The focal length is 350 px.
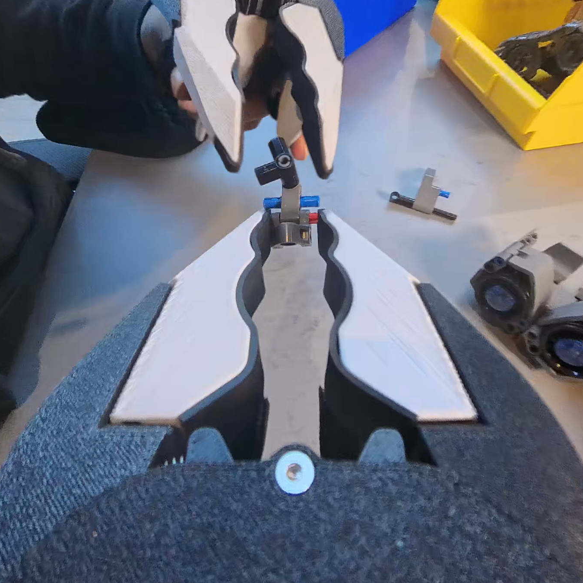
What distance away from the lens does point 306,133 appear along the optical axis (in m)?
0.151

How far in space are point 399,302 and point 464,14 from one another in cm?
45.8

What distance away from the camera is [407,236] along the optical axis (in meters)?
0.266

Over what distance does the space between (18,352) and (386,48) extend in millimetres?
498

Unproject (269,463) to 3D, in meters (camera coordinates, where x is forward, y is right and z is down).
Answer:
(0.057, -0.003, 0.026)

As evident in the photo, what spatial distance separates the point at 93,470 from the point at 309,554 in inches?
1.41

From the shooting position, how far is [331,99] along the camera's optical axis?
151 millimetres

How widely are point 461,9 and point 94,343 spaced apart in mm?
495

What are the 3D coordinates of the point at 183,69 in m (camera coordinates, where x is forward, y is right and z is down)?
(0.138, -0.046, -0.096)

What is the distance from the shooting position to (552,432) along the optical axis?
0.063 metres

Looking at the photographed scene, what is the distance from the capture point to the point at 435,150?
31.3cm

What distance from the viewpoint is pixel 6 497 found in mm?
58

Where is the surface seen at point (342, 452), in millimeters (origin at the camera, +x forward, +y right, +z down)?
(199, 28, 83)

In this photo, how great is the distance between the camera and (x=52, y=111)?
0.313 m

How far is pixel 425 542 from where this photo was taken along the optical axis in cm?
4.9

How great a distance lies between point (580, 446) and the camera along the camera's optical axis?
0.196m
